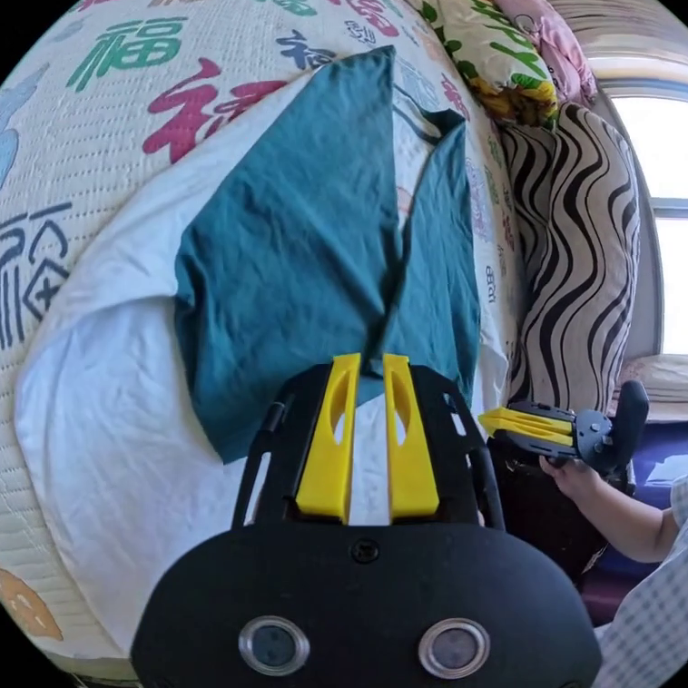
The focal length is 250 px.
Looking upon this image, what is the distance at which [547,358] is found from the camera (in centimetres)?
43.0

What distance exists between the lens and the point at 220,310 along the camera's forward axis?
13.4 centimetres

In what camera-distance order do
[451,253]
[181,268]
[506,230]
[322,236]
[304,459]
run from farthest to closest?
[506,230]
[451,253]
[322,236]
[181,268]
[304,459]

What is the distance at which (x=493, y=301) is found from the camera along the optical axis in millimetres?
400

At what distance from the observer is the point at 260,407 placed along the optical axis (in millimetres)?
152

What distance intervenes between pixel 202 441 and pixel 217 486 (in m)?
0.032

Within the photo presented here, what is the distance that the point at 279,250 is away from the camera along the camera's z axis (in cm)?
15.2

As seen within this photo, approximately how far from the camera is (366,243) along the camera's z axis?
0.646ft

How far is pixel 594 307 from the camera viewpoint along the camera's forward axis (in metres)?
0.371

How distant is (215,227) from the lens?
125mm

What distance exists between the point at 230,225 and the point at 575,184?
2.340 ft

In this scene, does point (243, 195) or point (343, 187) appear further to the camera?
point (343, 187)

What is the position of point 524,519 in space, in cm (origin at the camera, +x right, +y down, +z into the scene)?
(45.0, 45.4, 44.9)

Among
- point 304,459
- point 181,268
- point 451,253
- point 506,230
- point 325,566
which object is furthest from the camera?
point 506,230

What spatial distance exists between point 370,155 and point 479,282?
0.257m

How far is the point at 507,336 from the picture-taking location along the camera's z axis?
1.518 feet

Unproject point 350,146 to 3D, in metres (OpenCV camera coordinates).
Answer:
(0.001, -0.165, 0.177)

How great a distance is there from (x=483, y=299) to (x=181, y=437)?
410mm

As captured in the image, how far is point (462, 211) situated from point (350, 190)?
20.9 centimetres

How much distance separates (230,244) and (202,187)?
0.042 meters

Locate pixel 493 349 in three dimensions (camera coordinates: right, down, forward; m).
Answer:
(0.246, 0.009, 0.374)

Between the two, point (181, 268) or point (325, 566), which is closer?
point (325, 566)
